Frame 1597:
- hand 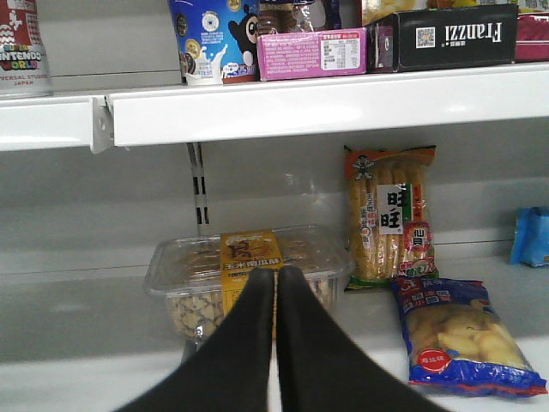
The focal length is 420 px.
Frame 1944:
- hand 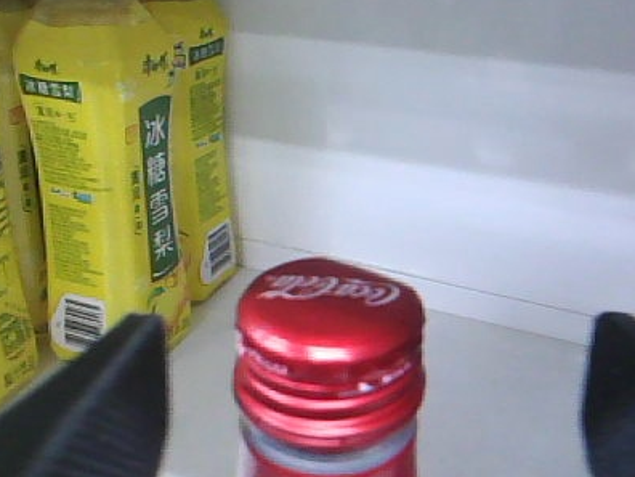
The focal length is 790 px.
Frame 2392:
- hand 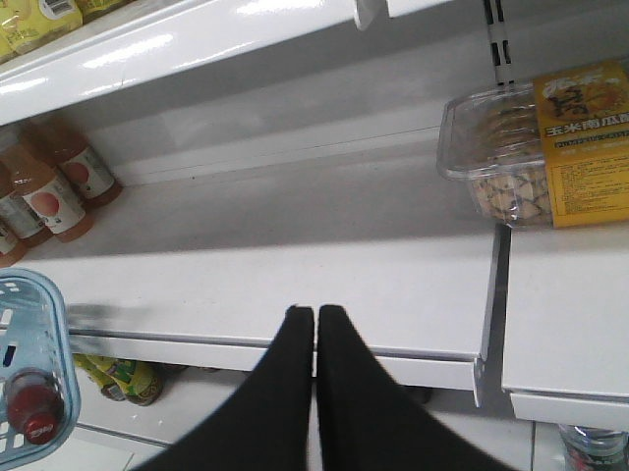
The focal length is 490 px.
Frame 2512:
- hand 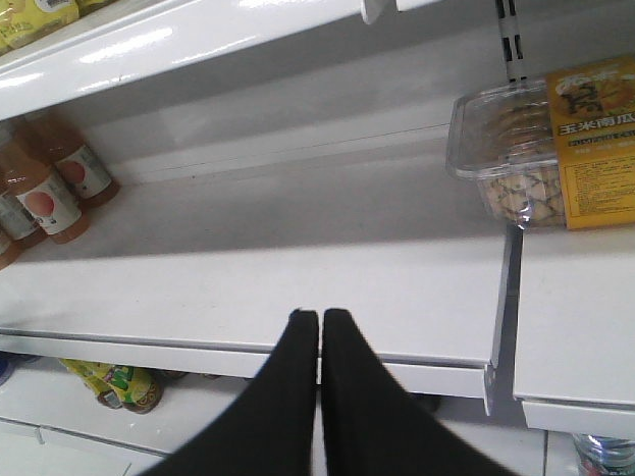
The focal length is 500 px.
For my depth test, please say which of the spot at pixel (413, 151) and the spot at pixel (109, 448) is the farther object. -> spot at pixel (109, 448)
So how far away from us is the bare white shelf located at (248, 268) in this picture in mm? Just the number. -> 599
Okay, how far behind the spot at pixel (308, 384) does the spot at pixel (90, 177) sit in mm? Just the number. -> 844
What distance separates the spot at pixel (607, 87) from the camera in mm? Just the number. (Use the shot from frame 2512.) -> 421
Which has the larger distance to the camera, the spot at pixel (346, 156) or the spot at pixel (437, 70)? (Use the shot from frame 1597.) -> spot at pixel (346, 156)
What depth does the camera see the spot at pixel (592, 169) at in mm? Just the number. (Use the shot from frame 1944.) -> 399
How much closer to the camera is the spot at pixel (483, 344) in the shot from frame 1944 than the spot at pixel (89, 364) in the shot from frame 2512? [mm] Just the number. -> 400
